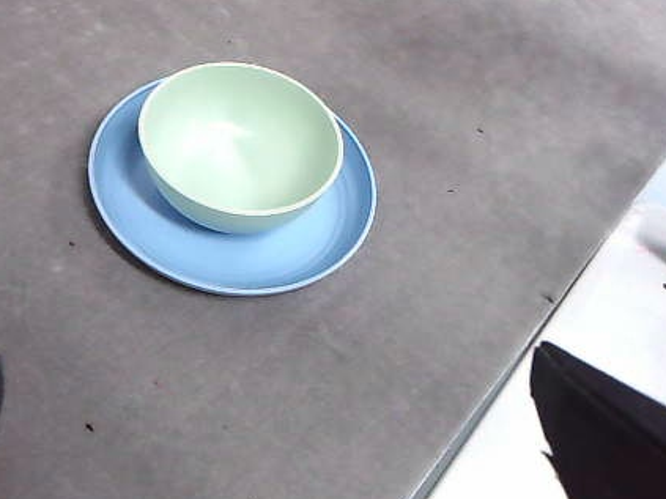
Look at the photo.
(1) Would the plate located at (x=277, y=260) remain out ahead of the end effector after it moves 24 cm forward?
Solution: yes
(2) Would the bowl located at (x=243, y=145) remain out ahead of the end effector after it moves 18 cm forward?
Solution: yes
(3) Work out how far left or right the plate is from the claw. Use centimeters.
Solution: 0.4 to the right
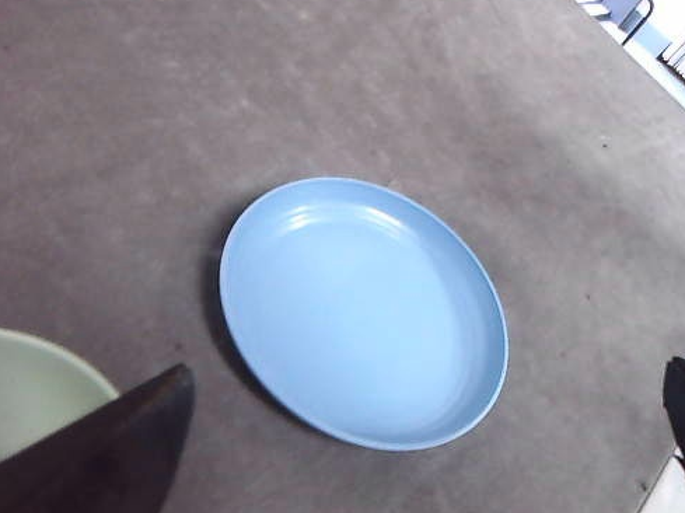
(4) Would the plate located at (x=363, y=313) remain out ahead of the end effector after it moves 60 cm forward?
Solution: no
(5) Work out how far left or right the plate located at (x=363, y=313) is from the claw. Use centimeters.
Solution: 4.7 to the left
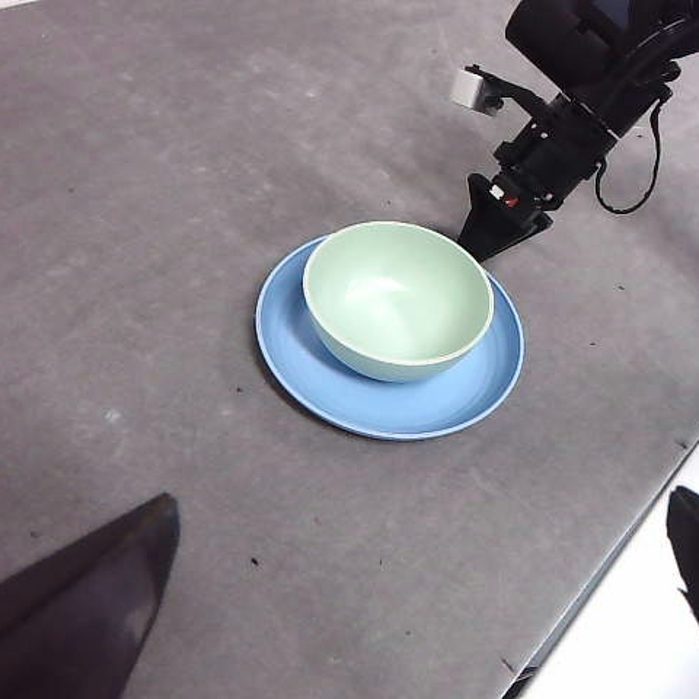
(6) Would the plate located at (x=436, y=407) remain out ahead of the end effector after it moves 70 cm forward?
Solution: no
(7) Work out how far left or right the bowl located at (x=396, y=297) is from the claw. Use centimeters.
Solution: 2.5 to the left
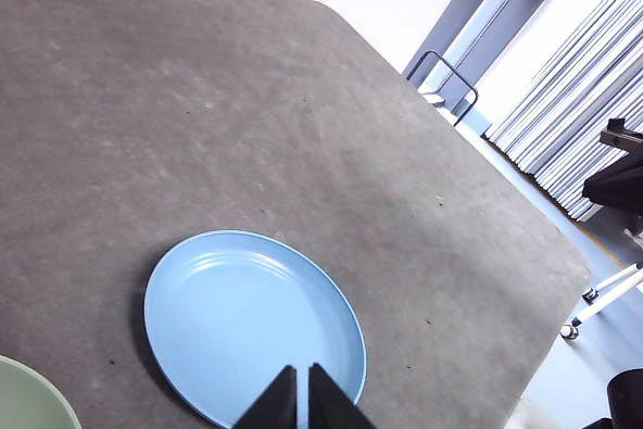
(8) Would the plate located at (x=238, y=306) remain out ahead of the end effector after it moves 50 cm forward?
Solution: no
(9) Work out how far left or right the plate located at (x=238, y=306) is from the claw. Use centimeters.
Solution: 5.9 to the left
